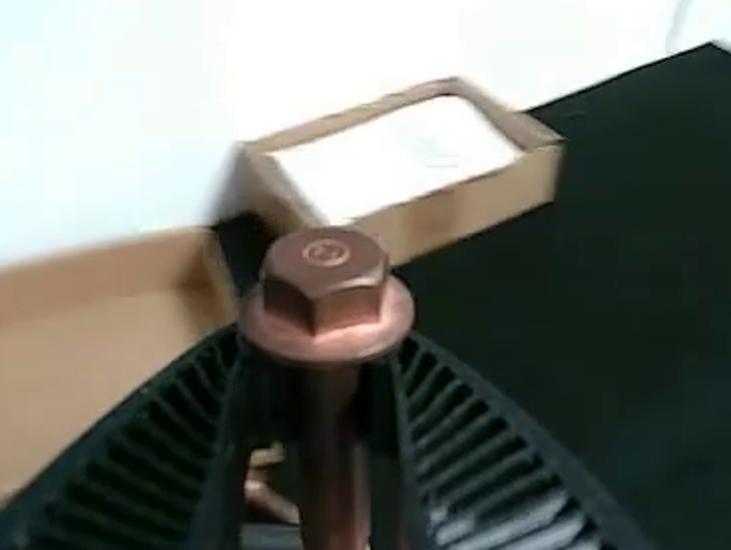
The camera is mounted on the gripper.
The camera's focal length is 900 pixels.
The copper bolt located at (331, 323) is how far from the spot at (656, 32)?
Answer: about 714 mm
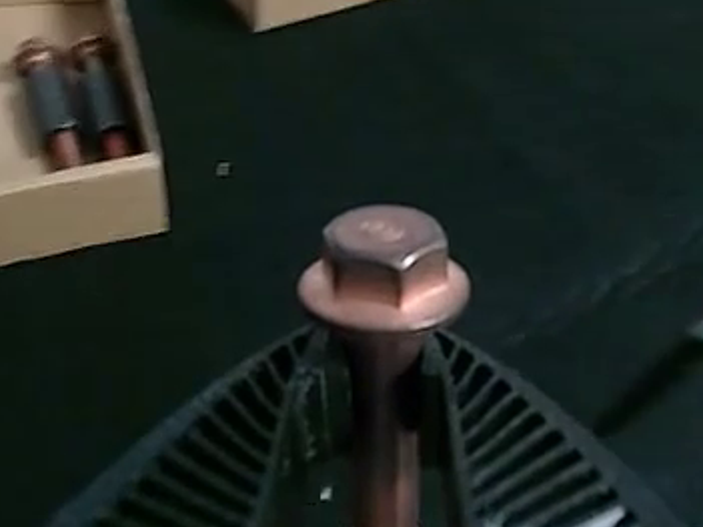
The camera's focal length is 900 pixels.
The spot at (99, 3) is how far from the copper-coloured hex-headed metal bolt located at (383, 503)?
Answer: about 339 mm
